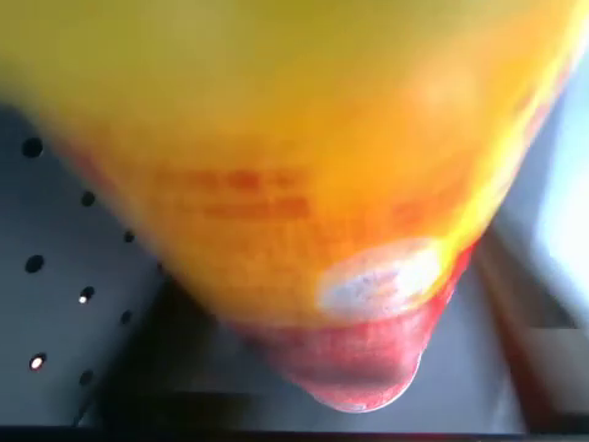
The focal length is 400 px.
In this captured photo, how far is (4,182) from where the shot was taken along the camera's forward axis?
0.337 ft

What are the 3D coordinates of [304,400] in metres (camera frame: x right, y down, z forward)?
(0.005, 0.087, 0.193)

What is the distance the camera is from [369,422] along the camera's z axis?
18.7 centimetres

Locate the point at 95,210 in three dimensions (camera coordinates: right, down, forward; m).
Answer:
(-0.063, -0.003, 0.130)

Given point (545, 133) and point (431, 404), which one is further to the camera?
point (545, 133)

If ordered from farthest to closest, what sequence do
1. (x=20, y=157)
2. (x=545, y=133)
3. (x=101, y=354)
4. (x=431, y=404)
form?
(x=545, y=133), (x=431, y=404), (x=101, y=354), (x=20, y=157)

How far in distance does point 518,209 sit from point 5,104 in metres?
0.249

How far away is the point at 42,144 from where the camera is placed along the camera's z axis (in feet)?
0.355

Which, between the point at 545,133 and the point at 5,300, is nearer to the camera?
the point at 5,300

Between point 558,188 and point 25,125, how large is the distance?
271 mm

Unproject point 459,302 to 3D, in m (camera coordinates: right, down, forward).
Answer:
(0.089, 0.044, 0.212)

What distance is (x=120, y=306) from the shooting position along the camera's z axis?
6.06 inches

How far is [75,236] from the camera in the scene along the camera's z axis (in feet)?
0.414

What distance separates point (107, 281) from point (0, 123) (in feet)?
0.210

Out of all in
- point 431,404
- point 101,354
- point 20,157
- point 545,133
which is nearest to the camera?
point 20,157

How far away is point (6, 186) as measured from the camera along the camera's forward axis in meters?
0.103

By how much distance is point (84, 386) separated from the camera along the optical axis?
0.149 m

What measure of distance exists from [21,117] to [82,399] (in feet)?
0.343

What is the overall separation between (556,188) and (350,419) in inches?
7.37

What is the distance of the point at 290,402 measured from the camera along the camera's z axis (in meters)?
0.193

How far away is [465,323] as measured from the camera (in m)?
0.206

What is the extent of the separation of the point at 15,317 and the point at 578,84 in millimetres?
363
